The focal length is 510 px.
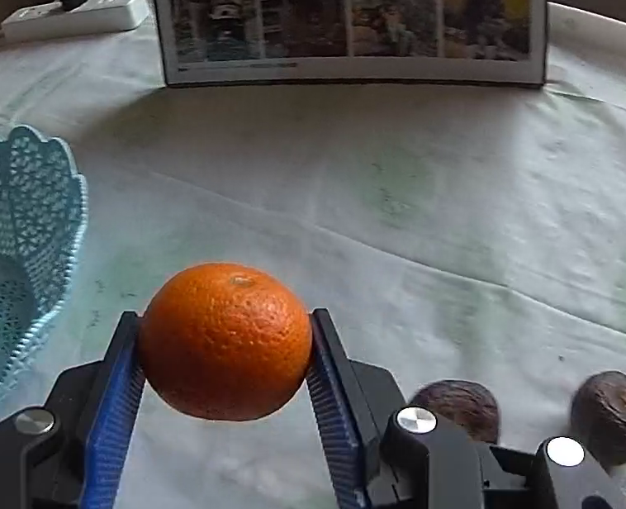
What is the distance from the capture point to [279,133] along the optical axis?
32.0 centimetres

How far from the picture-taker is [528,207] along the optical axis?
26.3 cm

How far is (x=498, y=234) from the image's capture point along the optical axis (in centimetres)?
25.4

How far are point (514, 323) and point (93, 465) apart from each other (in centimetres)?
19.7

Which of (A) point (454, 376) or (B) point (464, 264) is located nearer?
(A) point (454, 376)

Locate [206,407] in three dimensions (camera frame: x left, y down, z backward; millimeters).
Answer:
(21, 33, -102)

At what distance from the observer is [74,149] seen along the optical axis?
12.87 inches

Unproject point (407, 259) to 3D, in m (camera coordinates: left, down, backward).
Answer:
(-0.047, 0.003, -0.248)

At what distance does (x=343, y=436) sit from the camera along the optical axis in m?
0.083

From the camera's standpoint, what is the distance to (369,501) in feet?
0.224

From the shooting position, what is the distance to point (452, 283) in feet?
0.777

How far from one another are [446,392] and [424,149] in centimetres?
16.6

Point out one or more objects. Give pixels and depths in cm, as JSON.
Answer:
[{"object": "power strip", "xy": [82, 18], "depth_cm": 45.2}]

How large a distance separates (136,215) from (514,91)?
27.2 cm

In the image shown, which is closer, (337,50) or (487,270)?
(487,270)

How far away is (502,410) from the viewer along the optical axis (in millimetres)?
195

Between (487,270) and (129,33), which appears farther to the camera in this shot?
(129,33)

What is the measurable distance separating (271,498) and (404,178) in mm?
185
